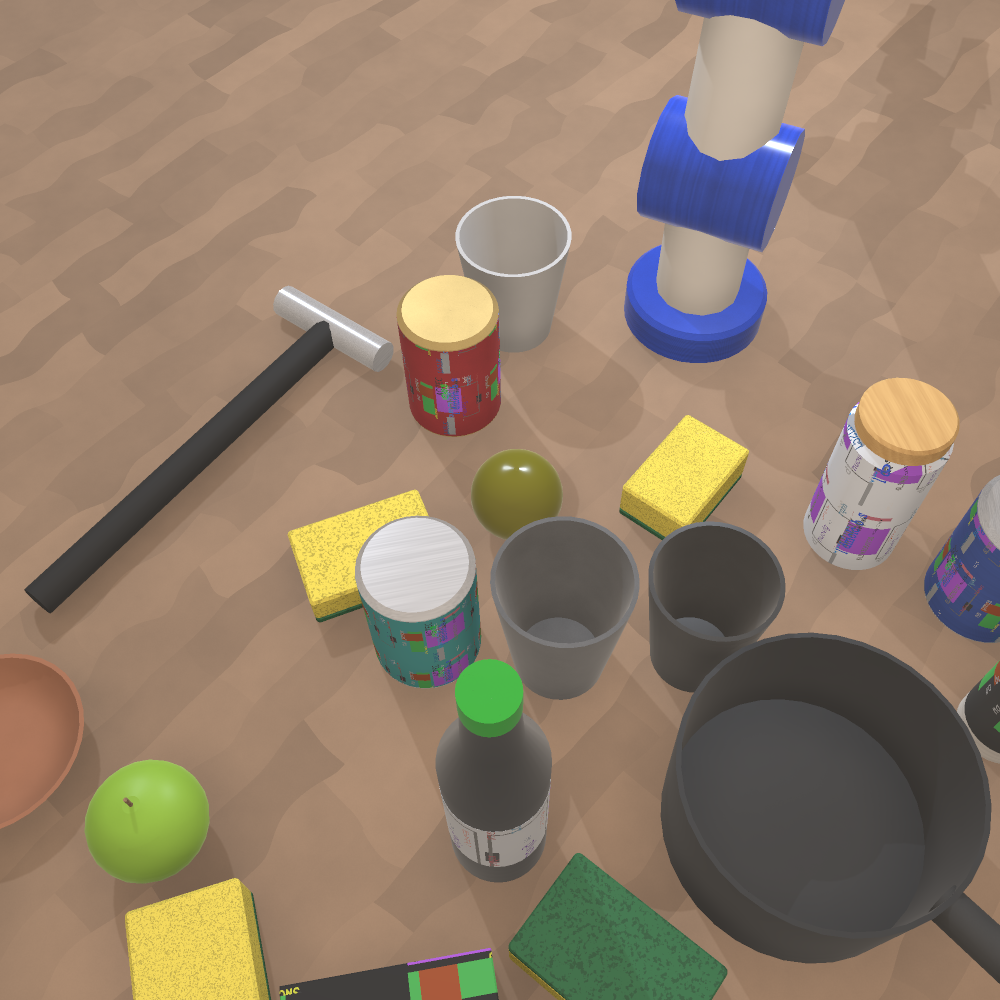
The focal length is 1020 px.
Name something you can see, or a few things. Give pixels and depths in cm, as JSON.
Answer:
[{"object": "hammer", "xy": [213, 439], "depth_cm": 78.3}, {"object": "ball", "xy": [515, 491], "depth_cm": 70.5}]

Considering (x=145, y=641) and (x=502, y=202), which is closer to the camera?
(x=145, y=641)

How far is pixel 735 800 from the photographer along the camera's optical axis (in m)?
0.646

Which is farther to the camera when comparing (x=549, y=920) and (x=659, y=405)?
(x=659, y=405)

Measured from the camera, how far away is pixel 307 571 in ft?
2.336

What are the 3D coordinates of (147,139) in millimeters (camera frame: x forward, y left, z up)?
(1014, 350, 357)

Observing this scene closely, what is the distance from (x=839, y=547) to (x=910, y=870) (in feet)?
0.702

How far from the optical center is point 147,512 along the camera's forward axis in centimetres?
75.5

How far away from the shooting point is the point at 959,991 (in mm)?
589

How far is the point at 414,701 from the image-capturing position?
0.690 m

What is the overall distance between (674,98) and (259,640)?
19.13 inches

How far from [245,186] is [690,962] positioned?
771 mm

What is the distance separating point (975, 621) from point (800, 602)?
0.113 metres

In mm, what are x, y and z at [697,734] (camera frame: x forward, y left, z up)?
(670, -129, -154)

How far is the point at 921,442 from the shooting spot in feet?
2.035

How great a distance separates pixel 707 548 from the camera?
0.654 meters

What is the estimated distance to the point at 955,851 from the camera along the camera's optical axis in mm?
576

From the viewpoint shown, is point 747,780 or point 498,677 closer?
point 498,677
